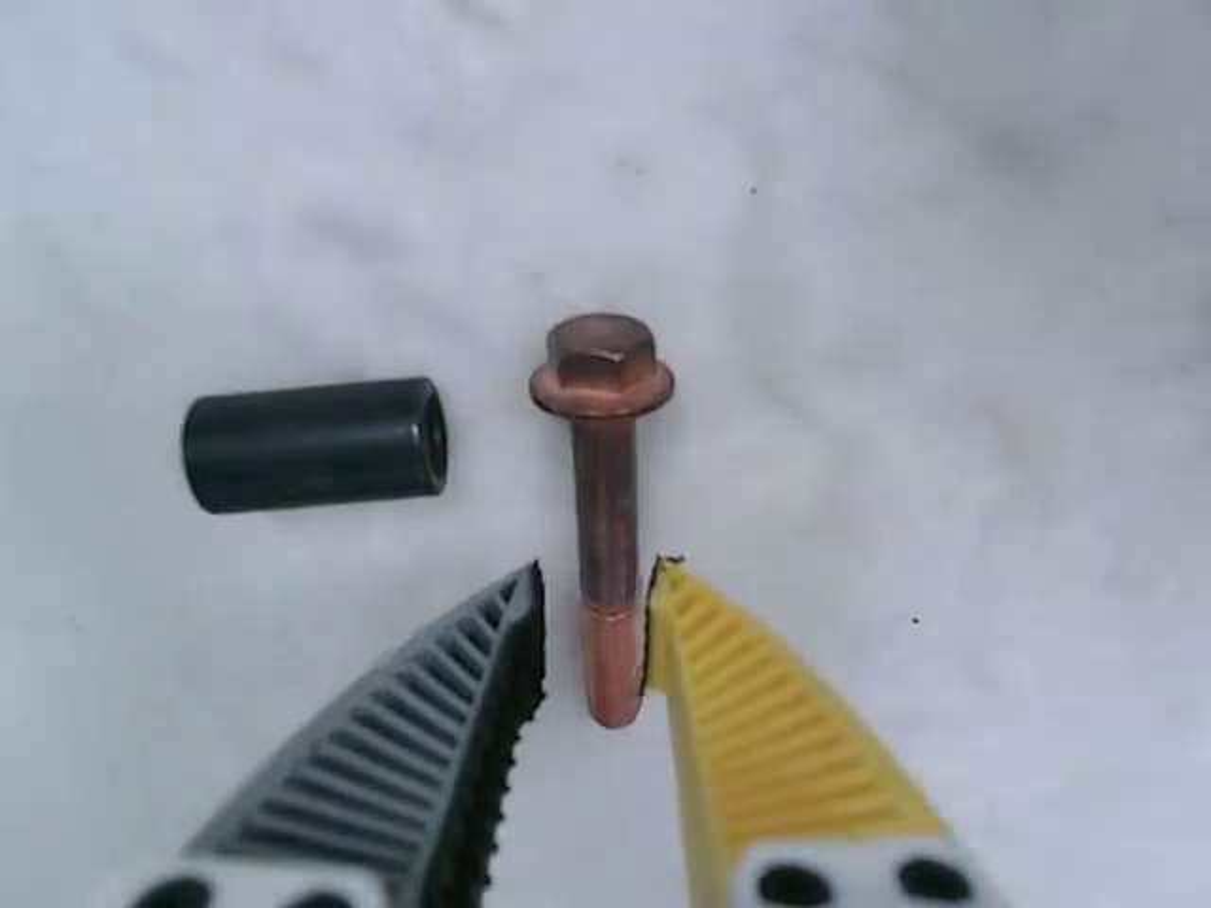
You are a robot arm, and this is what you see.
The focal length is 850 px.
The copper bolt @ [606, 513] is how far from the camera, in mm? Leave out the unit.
127
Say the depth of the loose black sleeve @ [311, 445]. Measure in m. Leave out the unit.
0.124
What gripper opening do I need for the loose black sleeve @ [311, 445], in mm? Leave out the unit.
18
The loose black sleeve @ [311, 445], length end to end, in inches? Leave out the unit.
1.5
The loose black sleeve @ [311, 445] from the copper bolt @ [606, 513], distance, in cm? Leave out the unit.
4.4
